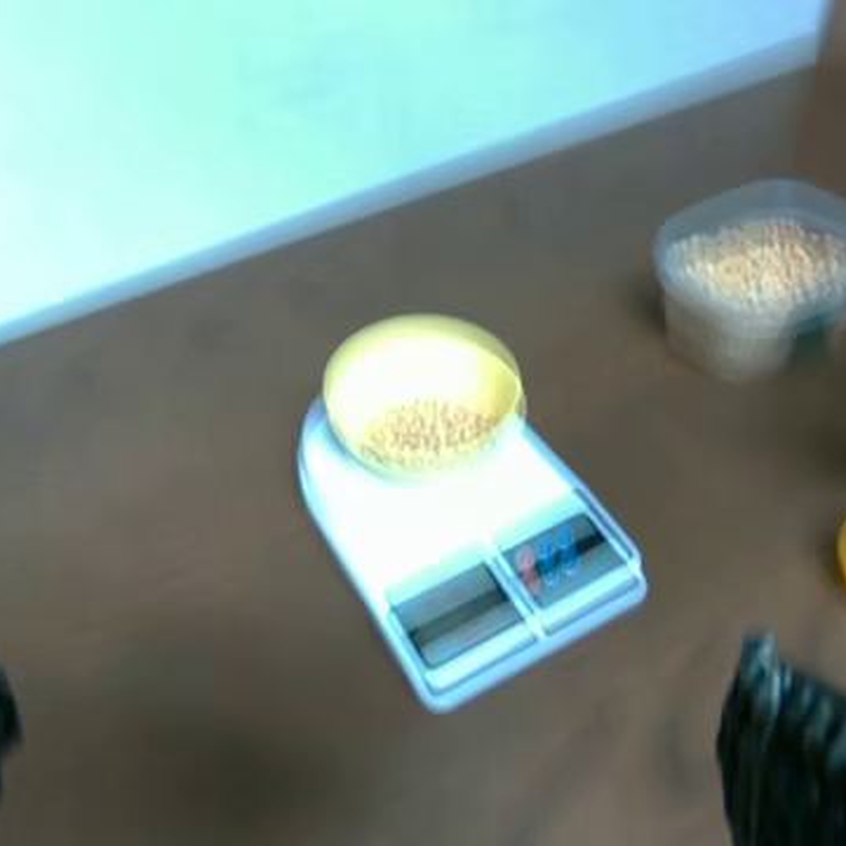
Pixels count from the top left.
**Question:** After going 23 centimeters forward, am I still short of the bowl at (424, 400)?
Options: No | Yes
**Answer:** Yes

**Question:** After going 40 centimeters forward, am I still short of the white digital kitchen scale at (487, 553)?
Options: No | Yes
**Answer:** No

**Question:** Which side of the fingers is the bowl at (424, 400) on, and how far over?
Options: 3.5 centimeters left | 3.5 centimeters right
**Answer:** 3.5 centimeters right

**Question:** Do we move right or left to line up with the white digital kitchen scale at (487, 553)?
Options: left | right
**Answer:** right

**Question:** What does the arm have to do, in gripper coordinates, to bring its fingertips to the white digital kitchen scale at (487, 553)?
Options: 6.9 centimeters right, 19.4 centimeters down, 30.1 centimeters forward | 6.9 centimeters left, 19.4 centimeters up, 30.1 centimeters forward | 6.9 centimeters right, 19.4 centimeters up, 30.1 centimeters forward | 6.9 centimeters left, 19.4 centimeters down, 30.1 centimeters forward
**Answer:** 6.9 centimeters right, 19.4 centimeters down, 30.1 centimeters forward

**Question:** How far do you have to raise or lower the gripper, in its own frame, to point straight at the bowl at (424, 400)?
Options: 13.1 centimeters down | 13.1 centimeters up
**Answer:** 13.1 centimeters down

